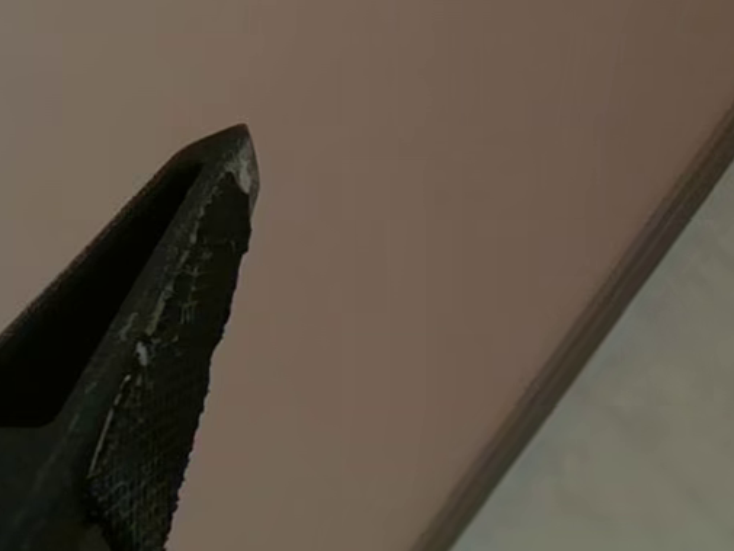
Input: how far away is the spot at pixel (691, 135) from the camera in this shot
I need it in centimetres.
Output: 93cm
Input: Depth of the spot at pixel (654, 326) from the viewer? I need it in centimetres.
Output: 95cm
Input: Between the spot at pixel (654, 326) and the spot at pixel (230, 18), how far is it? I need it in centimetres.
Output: 52cm
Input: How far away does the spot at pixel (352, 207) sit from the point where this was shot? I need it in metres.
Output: 0.84m
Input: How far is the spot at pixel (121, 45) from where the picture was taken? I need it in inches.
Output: 28in
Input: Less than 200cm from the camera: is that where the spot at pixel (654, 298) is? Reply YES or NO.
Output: YES
